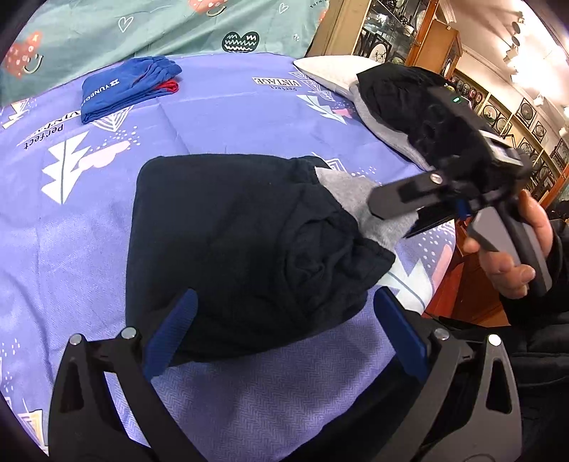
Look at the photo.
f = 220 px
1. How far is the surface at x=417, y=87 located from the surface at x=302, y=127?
43 cm
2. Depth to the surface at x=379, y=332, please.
15 cm
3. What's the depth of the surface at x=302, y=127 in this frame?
40 cm
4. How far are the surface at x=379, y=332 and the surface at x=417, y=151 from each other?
45 cm
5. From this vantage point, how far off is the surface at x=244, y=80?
47 cm
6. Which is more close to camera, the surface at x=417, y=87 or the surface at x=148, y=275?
the surface at x=148, y=275
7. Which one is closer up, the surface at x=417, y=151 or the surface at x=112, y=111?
the surface at x=112, y=111
